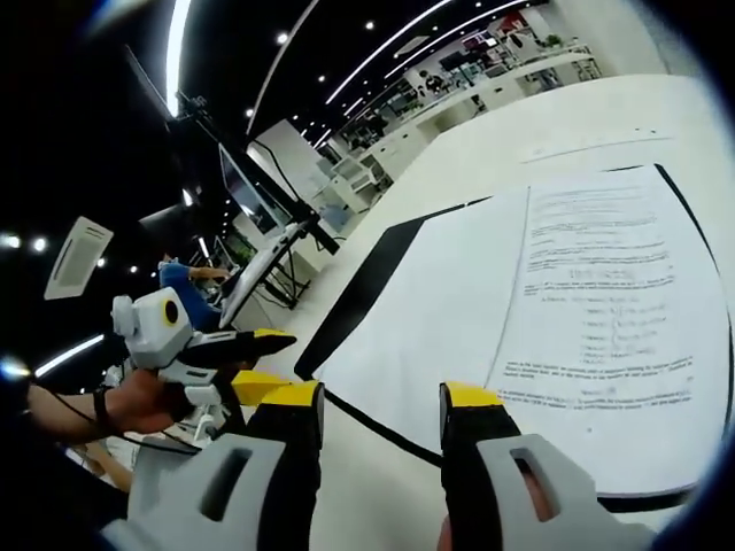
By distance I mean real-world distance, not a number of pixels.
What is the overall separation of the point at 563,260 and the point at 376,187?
3.311 m

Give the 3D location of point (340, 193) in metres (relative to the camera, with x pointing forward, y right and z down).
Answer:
(3.434, -0.536, -1.308)

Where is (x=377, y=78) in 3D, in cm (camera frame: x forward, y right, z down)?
(406.3, 1.7, -456.6)

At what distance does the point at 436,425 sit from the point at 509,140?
1.748ft

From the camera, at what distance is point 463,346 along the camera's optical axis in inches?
6.91

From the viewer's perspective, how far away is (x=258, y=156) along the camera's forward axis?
3.749 metres

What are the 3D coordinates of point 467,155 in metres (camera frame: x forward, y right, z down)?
(0.488, 0.215, -0.296)

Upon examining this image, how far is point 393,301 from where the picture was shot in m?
0.291

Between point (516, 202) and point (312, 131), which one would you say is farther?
point (312, 131)

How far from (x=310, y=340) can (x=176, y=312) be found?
223 millimetres

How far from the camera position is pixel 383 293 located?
0.321 m

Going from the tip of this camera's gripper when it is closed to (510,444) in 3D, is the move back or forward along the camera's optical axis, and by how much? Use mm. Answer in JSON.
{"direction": "back", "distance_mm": 72}

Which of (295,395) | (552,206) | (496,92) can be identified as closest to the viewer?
(295,395)

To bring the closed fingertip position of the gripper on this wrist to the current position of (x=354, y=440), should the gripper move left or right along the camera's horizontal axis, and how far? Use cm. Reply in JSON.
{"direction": "left", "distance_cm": 2.4}

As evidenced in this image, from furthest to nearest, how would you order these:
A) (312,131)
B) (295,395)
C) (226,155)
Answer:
(312,131) → (226,155) → (295,395)

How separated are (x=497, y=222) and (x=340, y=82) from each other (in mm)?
5758

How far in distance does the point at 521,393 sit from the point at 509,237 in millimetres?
161

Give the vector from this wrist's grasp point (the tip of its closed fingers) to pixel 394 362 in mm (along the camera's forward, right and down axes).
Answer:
(90, 13, 13)

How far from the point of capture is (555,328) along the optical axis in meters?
0.127

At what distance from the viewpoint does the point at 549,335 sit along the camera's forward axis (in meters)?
0.128

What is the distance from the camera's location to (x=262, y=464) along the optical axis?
42 mm

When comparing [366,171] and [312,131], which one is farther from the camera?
[312,131]

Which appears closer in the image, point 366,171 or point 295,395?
point 295,395

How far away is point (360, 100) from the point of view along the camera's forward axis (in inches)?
172.62

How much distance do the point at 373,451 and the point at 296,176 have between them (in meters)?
4.577

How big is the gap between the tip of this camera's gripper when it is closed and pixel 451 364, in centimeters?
7.0

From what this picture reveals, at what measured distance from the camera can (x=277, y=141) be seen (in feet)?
12.686
